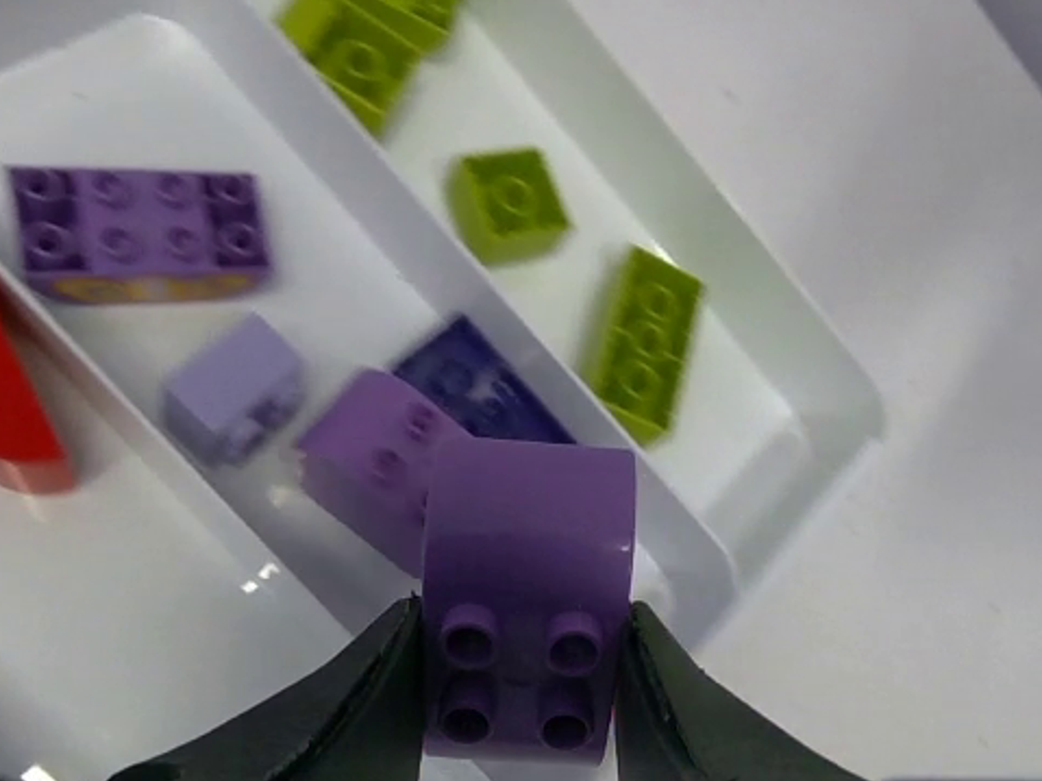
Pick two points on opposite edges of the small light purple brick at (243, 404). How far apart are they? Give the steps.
Physical span ≈ 2.9 cm
Endpoints: (199, 353), (270, 435)
Apparent span = √((270 − 199)² + (435 − 353)²) = 108 px
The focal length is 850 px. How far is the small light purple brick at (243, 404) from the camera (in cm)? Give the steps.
Depth = focal length × physical span ÷ apparent span = 850 × 2.9 ÷ 108 = 22.8 cm
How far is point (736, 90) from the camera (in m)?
0.37
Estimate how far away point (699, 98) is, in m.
0.36
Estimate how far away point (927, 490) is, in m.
0.37
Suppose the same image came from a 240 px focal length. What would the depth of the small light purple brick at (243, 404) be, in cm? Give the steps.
Depth = focal length × physical span ÷ apparent span = 240 × 2.9 ÷ 108 = 6.4 cm
